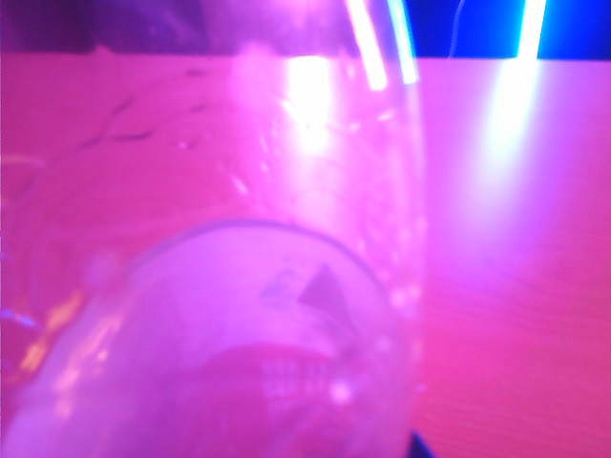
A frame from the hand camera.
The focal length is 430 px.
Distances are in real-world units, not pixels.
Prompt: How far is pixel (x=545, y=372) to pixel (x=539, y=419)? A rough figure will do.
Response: 27 mm

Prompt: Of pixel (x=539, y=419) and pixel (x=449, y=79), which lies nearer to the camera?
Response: Pixel (x=539, y=419)

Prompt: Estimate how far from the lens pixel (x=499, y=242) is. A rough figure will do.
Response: 291 mm

